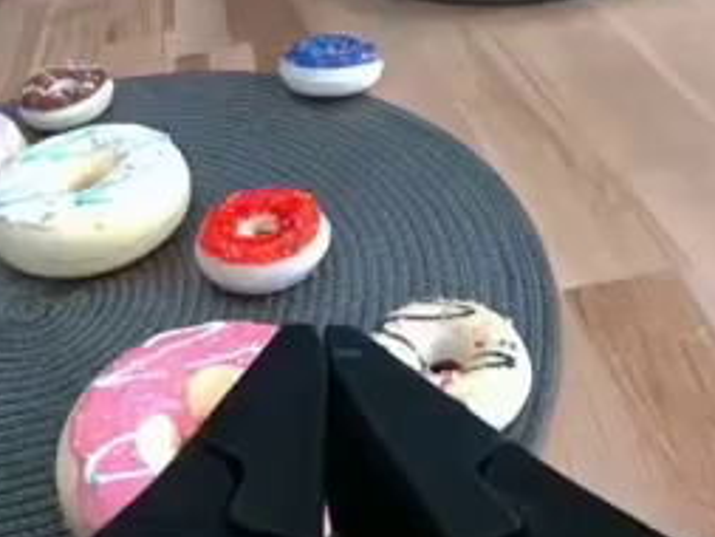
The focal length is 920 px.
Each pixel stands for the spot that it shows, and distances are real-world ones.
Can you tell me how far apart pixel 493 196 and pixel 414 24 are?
169mm

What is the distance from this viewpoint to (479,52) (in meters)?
0.460

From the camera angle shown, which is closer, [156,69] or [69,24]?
[156,69]

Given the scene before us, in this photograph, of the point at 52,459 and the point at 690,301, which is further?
the point at 690,301

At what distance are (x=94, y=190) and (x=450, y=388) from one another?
0.161 meters

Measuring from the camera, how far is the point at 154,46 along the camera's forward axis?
1.699 ft

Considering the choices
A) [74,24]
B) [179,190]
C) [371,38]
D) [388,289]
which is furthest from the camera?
[74,24]

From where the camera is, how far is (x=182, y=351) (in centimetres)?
26.8

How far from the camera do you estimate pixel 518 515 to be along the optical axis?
0.066 m

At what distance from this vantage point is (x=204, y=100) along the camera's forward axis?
45.4cm

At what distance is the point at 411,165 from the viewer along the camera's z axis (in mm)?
386

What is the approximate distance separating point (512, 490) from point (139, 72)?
0.460 metres

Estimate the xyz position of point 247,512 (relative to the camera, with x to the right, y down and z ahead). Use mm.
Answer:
(-8, 17, 64)

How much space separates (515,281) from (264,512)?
0.267 m

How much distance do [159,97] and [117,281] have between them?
0.491 ft

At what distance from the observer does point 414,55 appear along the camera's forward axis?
1.538ft

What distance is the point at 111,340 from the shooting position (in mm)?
320

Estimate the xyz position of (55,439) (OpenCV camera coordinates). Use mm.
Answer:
(-96, 54, 287)

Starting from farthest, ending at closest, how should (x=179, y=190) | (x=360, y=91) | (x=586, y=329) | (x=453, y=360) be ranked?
1. (x=360, y=91)
2. (x=179, y=190)
3. (x=586, y=329)
4. (x=453, y=360)

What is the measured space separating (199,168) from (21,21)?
10.26 inches

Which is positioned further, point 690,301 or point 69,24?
point 69,24

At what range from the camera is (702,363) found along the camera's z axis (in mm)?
288

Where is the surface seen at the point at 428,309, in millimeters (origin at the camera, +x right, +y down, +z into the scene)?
(20, 12, 288)
